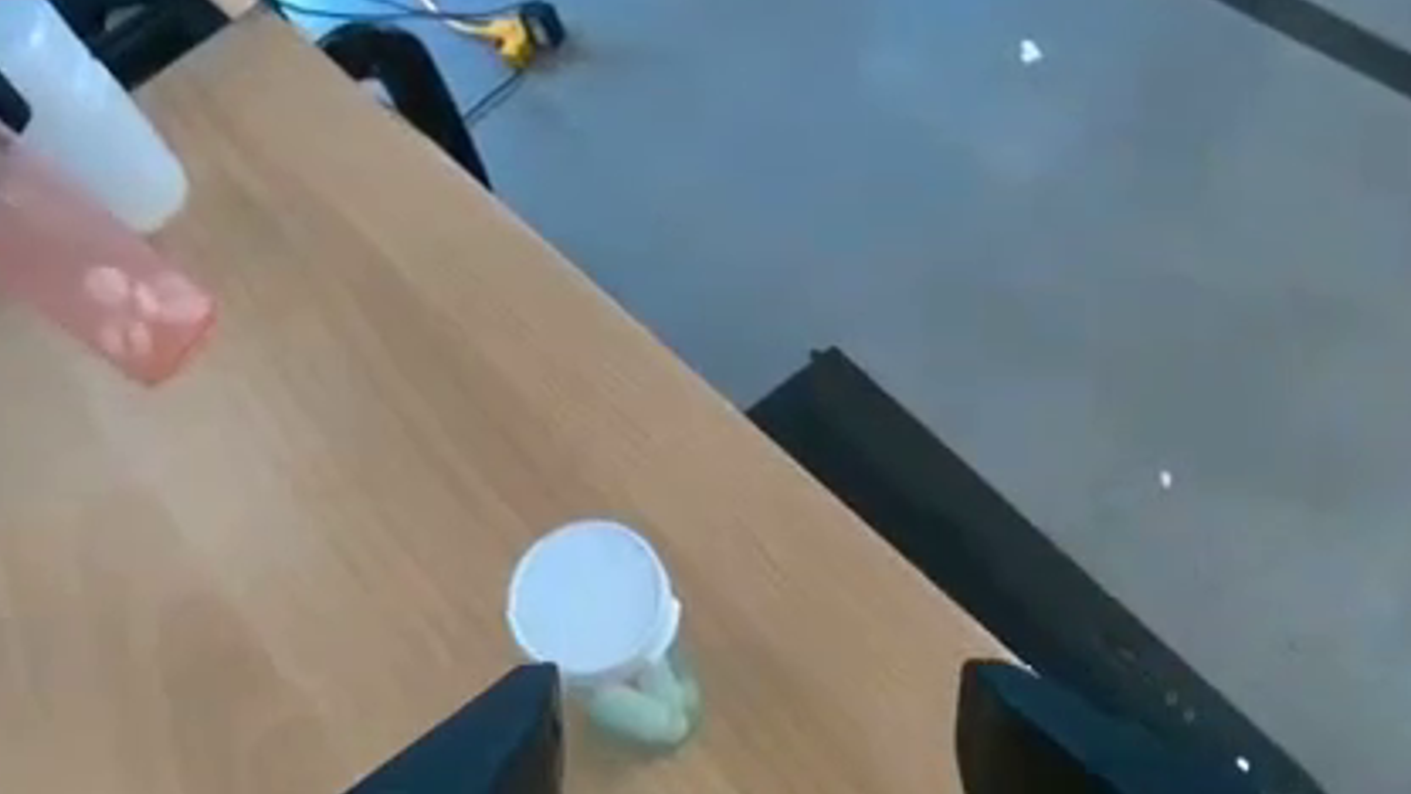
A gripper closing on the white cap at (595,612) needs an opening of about 1.1 in.
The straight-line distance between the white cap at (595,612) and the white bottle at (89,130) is 8.2 in.
